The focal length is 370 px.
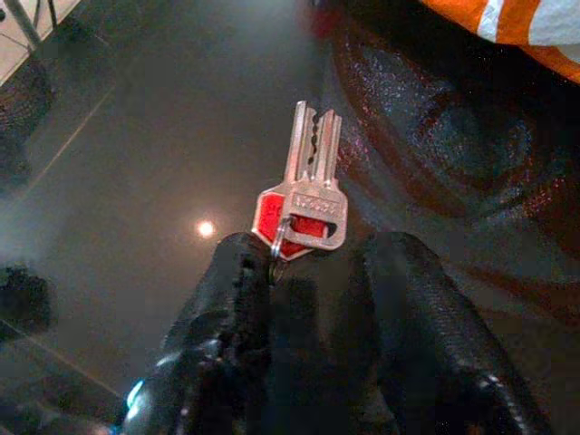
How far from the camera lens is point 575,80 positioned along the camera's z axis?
0.397ft

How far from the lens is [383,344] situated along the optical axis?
3.00 inches

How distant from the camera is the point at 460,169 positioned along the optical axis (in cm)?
13.4

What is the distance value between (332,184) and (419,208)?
33mm

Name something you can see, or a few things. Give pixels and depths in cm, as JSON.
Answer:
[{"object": "keys", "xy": [306, 195], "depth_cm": 11.3}]

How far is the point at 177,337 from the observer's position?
63 mm

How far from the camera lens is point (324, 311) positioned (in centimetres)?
11.2

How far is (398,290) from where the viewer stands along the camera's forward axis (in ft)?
0.24

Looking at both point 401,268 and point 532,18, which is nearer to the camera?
point 401,268

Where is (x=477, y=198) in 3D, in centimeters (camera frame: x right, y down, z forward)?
(6.7, -0.5, 13.1)

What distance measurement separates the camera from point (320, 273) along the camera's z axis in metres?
0.12

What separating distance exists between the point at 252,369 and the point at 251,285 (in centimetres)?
1.7

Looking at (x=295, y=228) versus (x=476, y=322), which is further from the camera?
(x=295, y=228)

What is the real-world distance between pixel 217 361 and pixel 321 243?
0.06 metres

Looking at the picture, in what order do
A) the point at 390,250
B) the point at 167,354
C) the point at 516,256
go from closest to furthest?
the point at 167,354 < the point at 390,250 < the point at 516,256

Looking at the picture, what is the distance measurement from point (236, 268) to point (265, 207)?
40mm

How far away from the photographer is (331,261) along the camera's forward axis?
117 mm

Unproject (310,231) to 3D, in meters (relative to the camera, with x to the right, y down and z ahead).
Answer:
(0.006, 0.005, 0.111)
